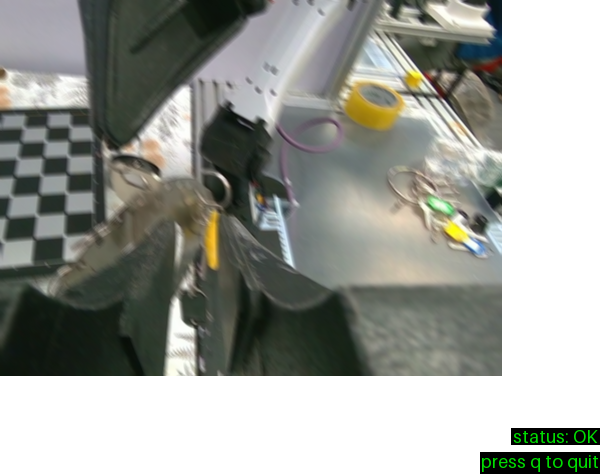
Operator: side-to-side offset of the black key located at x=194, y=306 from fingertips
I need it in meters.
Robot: 0.006 meters to the left.
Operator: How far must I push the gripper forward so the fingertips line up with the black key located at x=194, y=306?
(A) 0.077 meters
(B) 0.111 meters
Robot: (A) 0.077 meters
